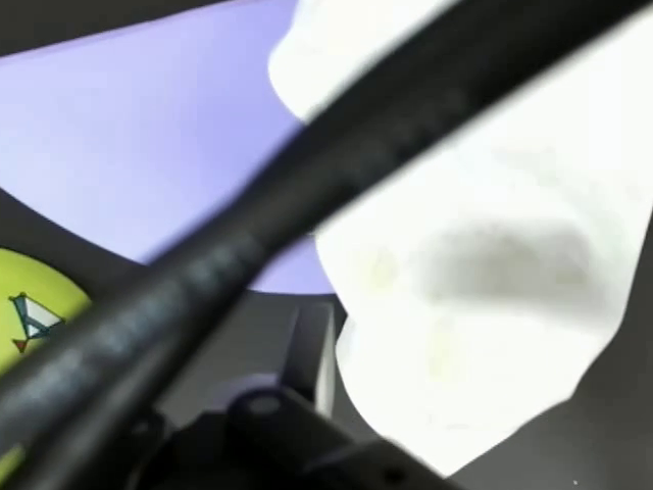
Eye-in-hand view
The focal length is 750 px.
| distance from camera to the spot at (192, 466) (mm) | 112 |
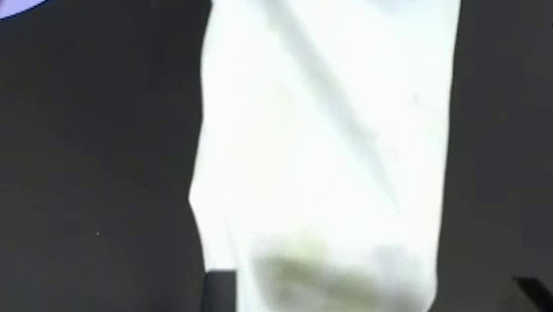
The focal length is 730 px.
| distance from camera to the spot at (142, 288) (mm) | 537 |
